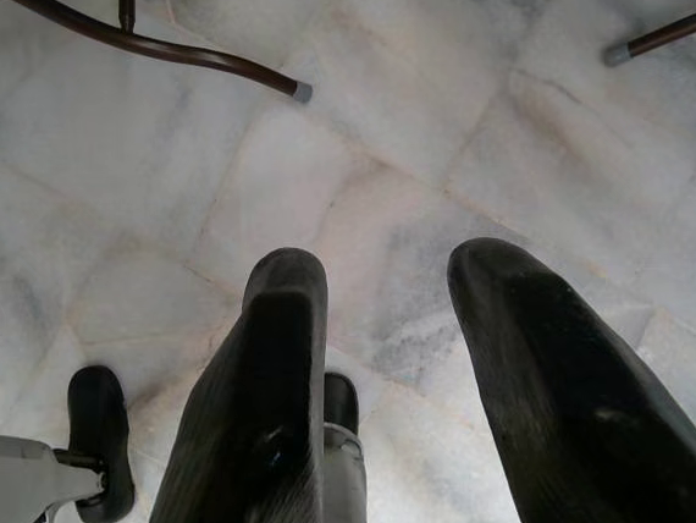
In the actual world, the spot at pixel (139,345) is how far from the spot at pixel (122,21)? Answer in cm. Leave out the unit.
39.8

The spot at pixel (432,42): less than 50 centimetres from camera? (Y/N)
N.

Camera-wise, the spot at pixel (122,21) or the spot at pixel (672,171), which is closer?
spot at pixel (122,21)

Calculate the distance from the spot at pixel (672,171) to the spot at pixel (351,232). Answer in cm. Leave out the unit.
44.3

